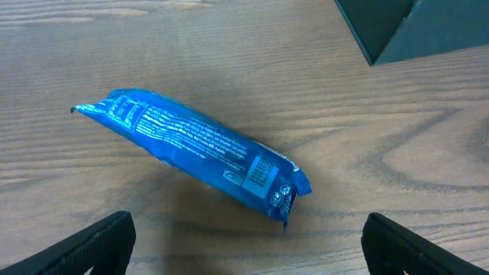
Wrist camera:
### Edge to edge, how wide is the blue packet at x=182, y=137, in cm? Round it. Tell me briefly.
Measured across, the blue packet at x=182, y=137 comes to 4 cm.

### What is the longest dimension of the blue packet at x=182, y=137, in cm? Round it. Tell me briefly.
A ruler laid along the blue packet at x=182, y=137 would read about 15 cm.

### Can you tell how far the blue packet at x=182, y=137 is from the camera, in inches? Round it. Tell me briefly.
From the lens, the blue packet at x=182, y=137 is about 7 in away.

